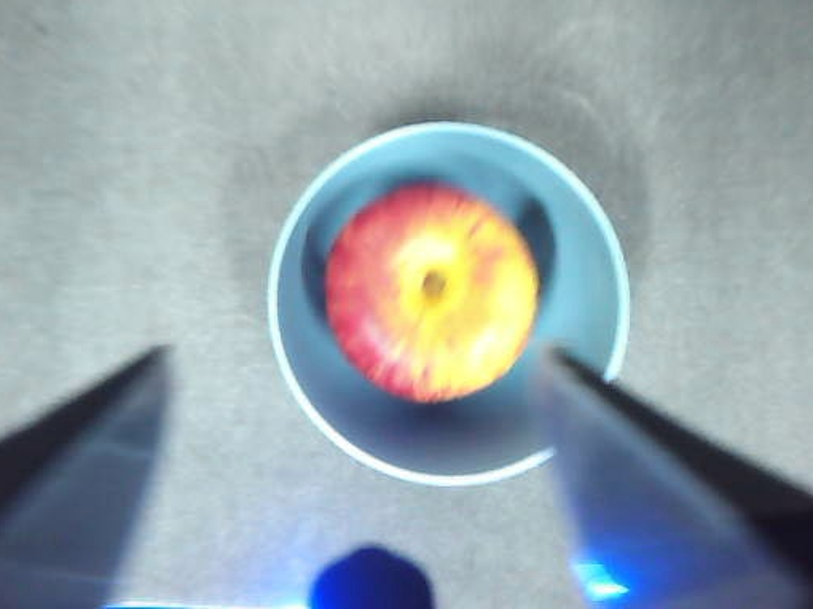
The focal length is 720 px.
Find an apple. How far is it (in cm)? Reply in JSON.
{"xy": [432, 281], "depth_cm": 23.5}
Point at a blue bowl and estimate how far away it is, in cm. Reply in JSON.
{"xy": [479, 437], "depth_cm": 25.6}
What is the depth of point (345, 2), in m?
0.31
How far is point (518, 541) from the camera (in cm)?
28.8
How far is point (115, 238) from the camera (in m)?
0.33
